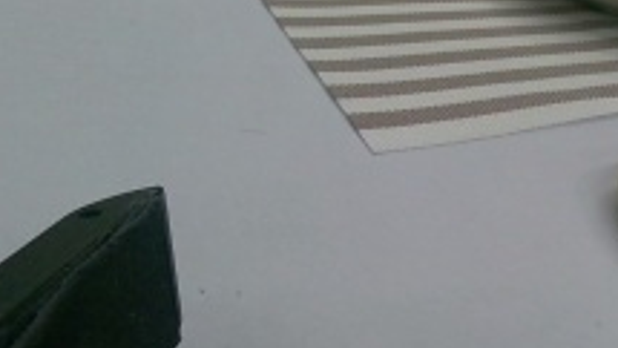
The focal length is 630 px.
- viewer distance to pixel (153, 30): 29.8 centimeters
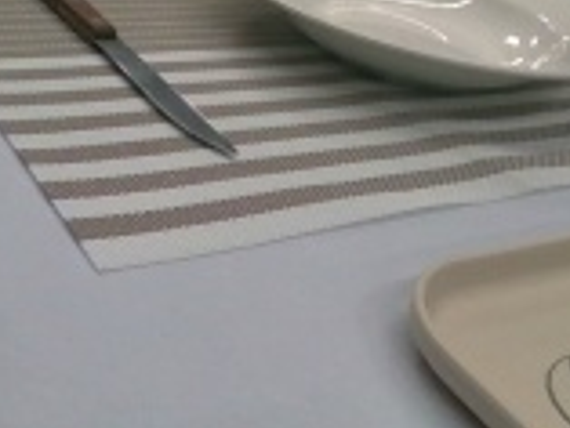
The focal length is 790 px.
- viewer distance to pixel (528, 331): 25.0 centimeters
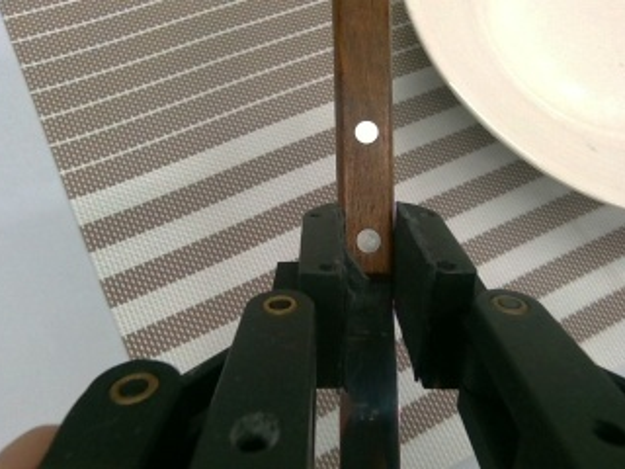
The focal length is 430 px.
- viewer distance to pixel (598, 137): 17.5 centimeters
